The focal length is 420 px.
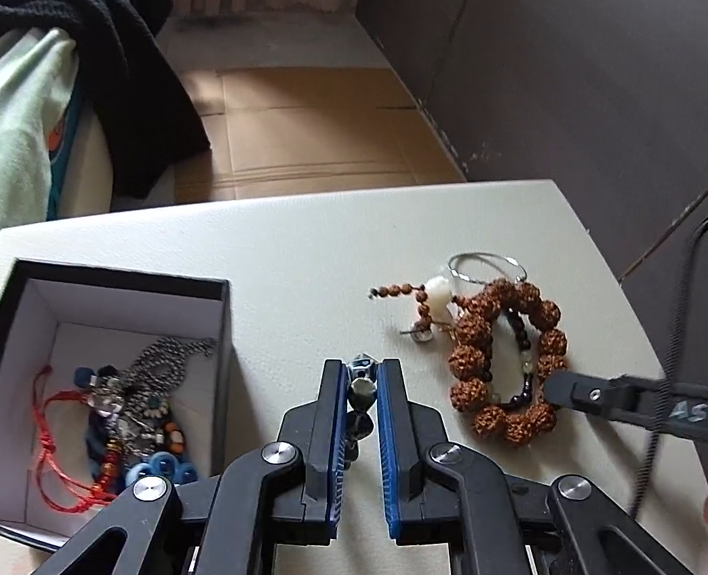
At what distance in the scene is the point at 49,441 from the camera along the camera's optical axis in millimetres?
131

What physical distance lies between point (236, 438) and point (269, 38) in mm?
1381

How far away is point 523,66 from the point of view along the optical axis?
0.72 m

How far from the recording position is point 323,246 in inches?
9.75

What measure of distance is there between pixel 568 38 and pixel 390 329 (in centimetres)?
70.3

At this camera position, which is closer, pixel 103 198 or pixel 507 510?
pixel 507 510

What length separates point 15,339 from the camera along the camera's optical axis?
0.449ft

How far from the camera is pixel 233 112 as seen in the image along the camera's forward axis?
0.96 metres

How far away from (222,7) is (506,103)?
1052 millimetres

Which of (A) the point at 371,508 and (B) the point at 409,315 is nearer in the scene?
(A) the point at 371,508

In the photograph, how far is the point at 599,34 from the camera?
52.5 centimetres

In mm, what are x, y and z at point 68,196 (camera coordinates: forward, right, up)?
(428, -362, 109)

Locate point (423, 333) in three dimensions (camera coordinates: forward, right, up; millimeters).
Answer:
(228, 38, -26)

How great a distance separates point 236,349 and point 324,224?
0.10m

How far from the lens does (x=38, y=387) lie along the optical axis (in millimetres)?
157

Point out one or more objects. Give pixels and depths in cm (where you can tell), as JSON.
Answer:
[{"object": "black garment", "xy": [95, 15], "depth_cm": 39.3}, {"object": "thin wire ring", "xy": [485, 265]}, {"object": "silver chain", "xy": [165, 363]}, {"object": "white worktop", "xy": [287, 255], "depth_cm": 23.9}, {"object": "thinner dark-and-pale bead strand", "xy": [517, 348]}, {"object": "white pendant", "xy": [437, 289], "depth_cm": 22.2}]

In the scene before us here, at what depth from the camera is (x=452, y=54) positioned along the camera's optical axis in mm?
925

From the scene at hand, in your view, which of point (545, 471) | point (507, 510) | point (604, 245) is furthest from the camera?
point (604, 245)
